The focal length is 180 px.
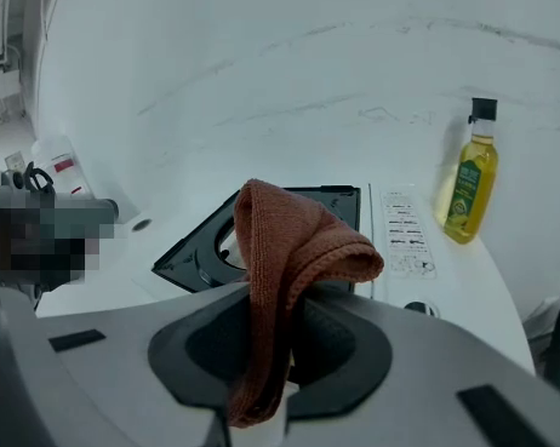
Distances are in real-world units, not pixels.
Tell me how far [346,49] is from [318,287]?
0.29 metres

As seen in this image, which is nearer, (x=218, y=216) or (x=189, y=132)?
(x=218, y=216)

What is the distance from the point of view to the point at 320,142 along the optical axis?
0.913 ft

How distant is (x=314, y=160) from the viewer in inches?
11.87

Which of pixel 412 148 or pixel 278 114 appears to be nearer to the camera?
pixel 412 148

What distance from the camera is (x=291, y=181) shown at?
1.119ft

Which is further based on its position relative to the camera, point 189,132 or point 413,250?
point 189,132

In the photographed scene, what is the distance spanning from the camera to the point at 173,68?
0.884ft

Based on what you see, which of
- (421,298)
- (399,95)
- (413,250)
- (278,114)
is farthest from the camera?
(278,114)

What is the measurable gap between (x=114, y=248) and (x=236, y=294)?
0.55 m

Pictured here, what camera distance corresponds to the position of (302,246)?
100 millimetres

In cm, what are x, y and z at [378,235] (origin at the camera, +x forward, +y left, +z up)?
(17.4, -9.9, -1.4)

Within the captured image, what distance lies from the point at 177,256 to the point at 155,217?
0.41 meters

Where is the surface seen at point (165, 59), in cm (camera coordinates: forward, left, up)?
(26.1, 25.3, 34.8)

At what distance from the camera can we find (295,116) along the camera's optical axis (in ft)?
0.87

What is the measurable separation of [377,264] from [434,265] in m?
0.08

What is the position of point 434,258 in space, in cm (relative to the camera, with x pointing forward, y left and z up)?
(13.4, -13.3, -3.5)

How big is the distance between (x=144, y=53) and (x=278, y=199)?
20.70 inches

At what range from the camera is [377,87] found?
0.20 metres

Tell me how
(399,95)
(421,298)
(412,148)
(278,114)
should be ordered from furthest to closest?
(278,114)
(412,148)
(399,95)
(421,298)

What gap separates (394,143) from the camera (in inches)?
9.33

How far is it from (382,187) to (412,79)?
0.16 m

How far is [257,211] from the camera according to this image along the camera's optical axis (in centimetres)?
10.1
